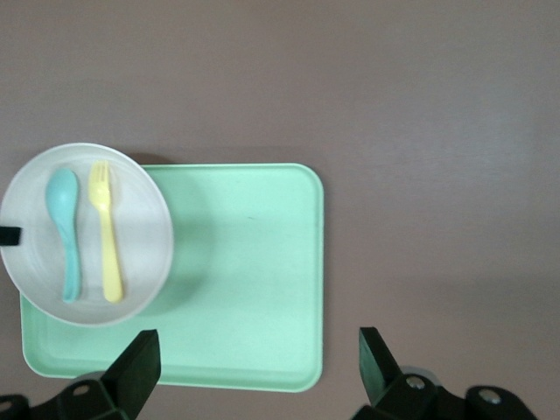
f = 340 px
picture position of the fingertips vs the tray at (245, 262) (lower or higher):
lower
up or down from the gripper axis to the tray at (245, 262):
down
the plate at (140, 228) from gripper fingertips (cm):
28.5
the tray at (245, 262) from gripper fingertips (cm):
22.9
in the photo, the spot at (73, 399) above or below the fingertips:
below
